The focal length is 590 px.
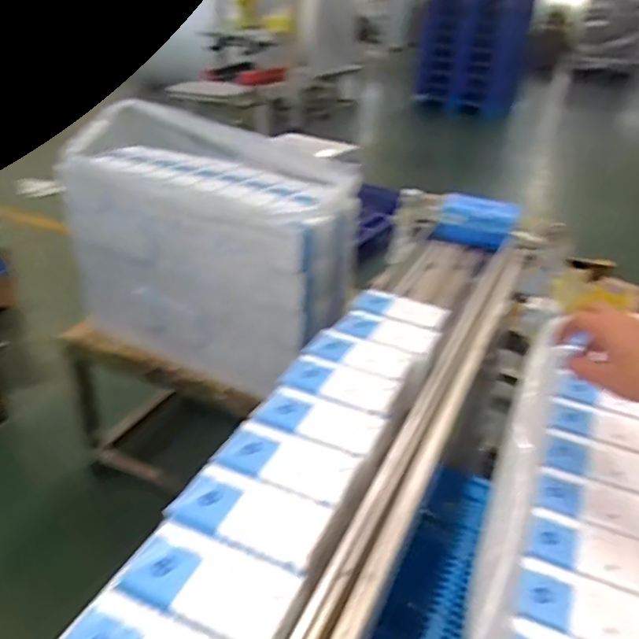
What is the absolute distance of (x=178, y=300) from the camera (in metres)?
1.346

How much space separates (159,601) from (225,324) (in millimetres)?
938

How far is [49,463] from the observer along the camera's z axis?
1.910 meters

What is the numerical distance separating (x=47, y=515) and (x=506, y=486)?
177.4 cm

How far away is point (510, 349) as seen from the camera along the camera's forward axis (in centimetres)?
155.6

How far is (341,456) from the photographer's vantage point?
0.536 m

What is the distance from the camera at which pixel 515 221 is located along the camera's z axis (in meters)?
1.219

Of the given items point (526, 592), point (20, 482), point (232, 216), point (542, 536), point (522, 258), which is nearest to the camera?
point (526, 592)

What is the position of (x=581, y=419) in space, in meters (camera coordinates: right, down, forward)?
(0.300, 0.115, 0.669)

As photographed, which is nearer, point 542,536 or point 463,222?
point 542,536

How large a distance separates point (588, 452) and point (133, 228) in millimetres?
1032

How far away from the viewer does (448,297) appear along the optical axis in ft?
3.645

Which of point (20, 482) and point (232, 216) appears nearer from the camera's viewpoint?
point (232, 216)

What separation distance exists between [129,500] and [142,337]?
2.496 feet

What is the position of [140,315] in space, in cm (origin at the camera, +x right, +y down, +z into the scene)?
(-43.1, -0.9, 140.9)

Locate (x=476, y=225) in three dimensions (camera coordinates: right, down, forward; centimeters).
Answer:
(33.6, -20.1, 125.4)

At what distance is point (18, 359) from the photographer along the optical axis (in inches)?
98.62

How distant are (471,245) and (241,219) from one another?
0.506m

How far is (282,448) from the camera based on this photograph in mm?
540

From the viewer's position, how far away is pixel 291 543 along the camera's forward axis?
448mm

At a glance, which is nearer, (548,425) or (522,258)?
(548,425)

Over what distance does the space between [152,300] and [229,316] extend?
8.37 inches

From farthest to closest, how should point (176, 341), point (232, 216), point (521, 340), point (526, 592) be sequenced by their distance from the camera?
point (521, 340)
point (176, 341)
point (232, 216)
point (526, 592)
